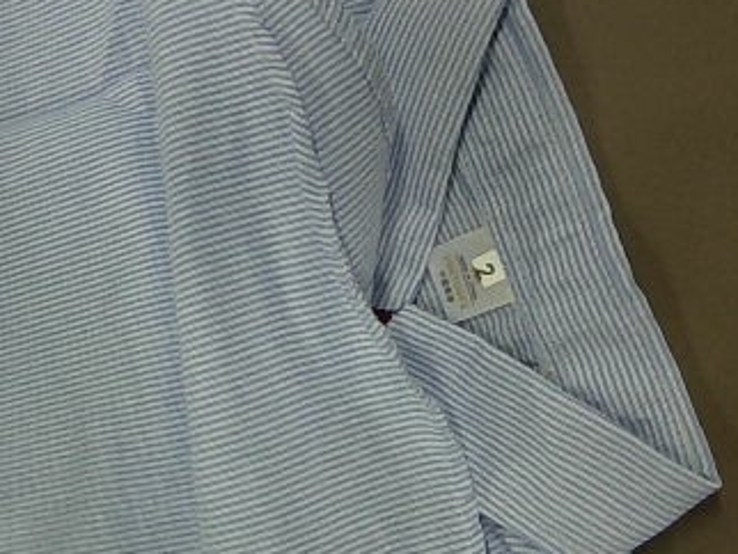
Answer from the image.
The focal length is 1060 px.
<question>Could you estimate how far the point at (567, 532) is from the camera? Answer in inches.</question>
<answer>12.5</answer>
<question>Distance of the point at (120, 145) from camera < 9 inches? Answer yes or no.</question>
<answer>no</answer>
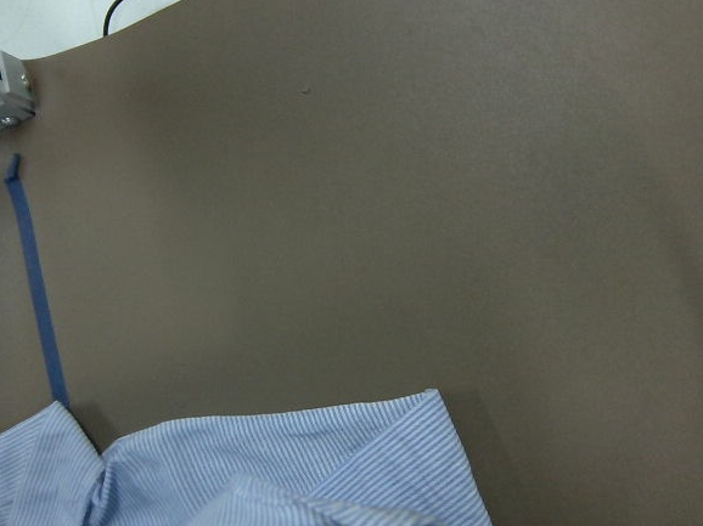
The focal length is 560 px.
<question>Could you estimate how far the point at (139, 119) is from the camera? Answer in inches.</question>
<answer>12.3</answer>
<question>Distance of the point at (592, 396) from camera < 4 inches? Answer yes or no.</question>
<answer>no</answer>
